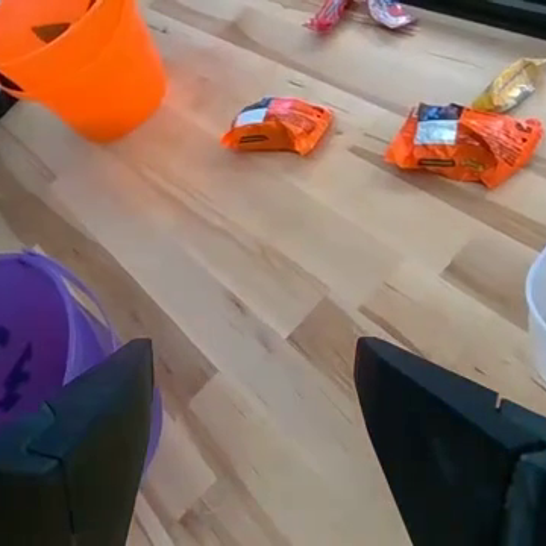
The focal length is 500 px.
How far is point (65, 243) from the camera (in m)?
0.441
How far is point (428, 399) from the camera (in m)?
0.077
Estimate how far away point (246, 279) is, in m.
0.346
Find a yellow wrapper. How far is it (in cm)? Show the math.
Pixel: (508, 90)
Opposite edges: (488, 111), (540, 59)
Apparent span = √((540 - 488)² + (111 - 59)²) = 74 px
Real span ≈ 4.6 cm
Depth = focal length · real span / apparent span = 500 · 4.6 / 74 = 31.1 cm
